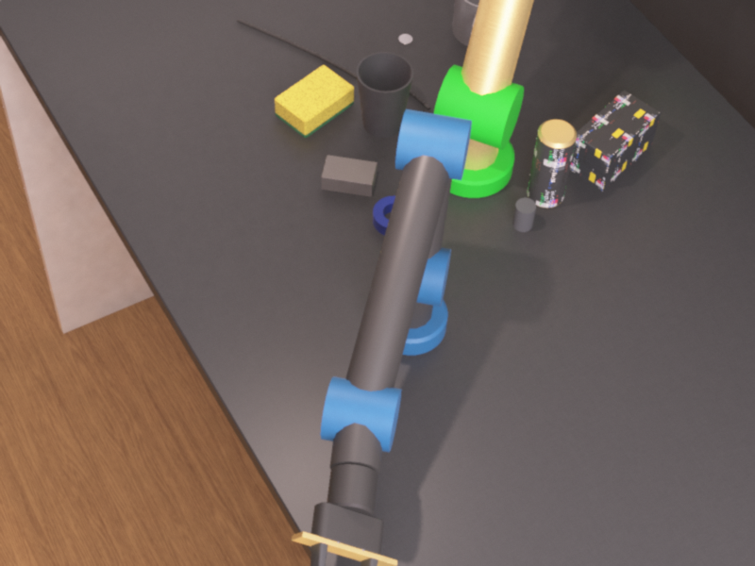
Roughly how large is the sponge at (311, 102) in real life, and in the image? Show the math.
Real span ≈ 11.1 cm
Endpoints: (284, 122), (344, 79)
Span in pixels = √((344 - 284)² + (122 - 79)²) = 74 px
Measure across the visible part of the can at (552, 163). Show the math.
Real span ≈ 5.2 cm
Endpoints: (532, 159), (569, 167)
Span in pixels = √((569 - 532)² + (167 - 159)²) = 38 px
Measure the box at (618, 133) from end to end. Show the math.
Real span ≈ 14.3 cm
Endpoints: (576, 173), (649, 105)
Span in pixels = √((649 - 576)² + (173 - 105)²) = 100 px
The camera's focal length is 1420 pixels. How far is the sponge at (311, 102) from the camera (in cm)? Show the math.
Depth = focal length × real span / span in pixels = 1420 × 11.1 / 74 = 213.0 cm
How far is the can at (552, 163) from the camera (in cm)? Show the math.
Depth = focal length × real span / span in pixels = 1420 × 5.2 / 38 = 194.3 cm
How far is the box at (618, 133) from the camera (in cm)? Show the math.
Depth = focal length × real span / span in pixels = 1420 × 14.3 / 100 = 203.1 cm
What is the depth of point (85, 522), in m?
2.703
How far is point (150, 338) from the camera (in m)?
2.959
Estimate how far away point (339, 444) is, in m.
1.626
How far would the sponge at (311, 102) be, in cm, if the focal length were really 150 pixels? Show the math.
Depth = focal length × real span / span in pixels = 150 × 11.1 / 74 = 22.5 cm
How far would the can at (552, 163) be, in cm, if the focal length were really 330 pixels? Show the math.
Depth = focal length × real span / span in pixels = 330 × 5.2 / 38 = 45.2 cm
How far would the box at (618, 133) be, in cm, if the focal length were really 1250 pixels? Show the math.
Depth = focal length × real span / span in pixels = 1250 × 14.3 / 100 = 178.8 cm
